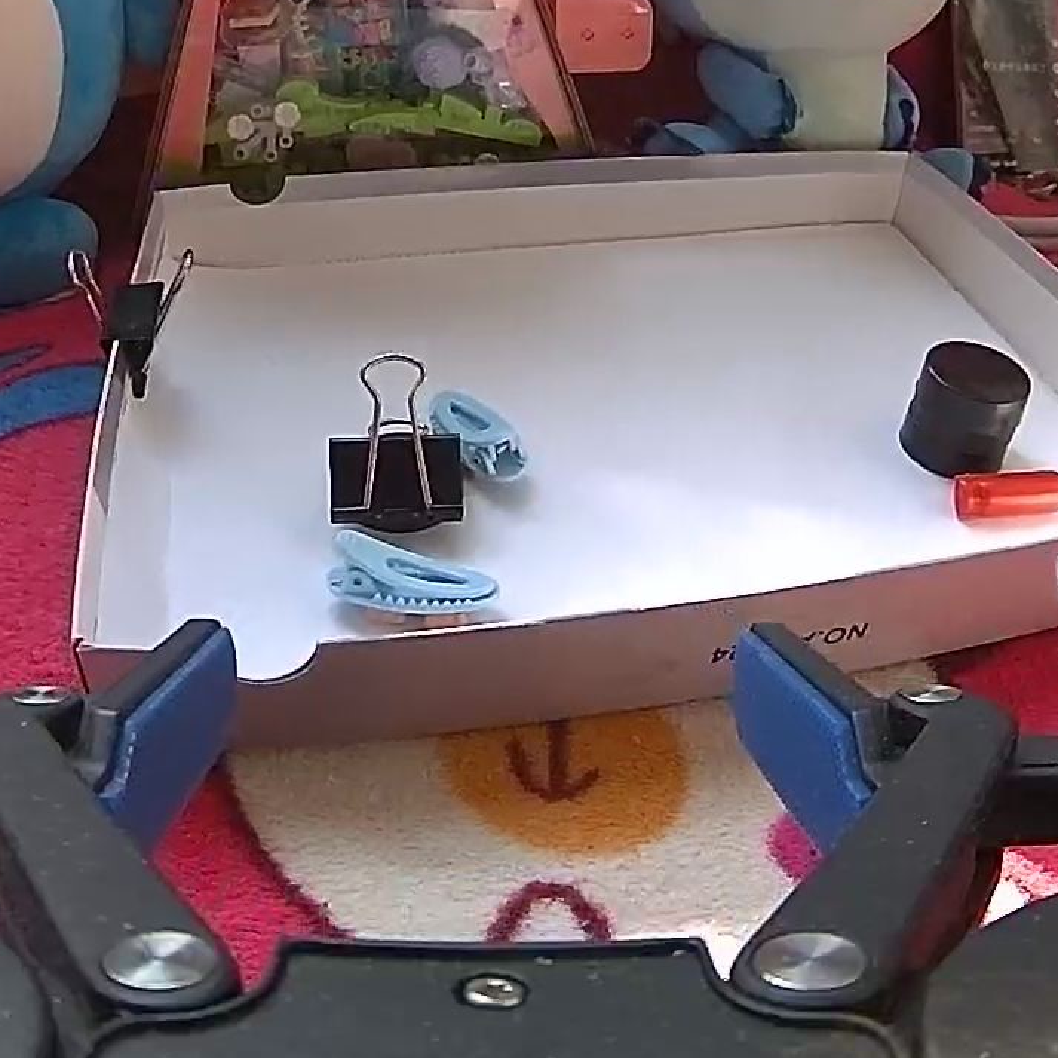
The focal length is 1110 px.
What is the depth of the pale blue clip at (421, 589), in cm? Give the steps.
Physical span ≈ 3.2 cm
Edges: (340, 561), (473, 608)
Apparent span = √((473 − 340)² + (608 − 561)²) = 141 px
Distance = focal length × physical span / apparent span = 1110 × 3.2 / 141 = 25.2 cm
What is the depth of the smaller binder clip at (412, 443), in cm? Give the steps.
Physical span ≈ 3.3 cm
Edges: (328, 443), (460, 443)
Apparent span = 460 − 328 = 132 px
Distance = focal length × physical span / apparent span = 1110 × 3.3 / 132 = 27.8 cm
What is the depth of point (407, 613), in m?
0.252
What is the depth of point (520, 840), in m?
0.207
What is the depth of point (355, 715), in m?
0.219
